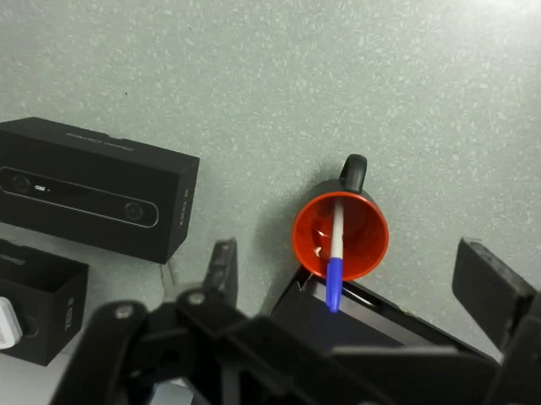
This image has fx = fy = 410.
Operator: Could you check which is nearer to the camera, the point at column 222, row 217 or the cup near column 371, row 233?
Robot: the cup near column 371, row 233
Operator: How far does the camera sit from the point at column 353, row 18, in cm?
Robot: 41 centimetres
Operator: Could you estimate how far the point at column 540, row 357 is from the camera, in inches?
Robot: 3 inches
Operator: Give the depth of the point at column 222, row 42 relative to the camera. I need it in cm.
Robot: 43 centimetres
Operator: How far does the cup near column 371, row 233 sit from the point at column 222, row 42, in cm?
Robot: 25 centimetres
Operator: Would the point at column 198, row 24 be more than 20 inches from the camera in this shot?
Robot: no
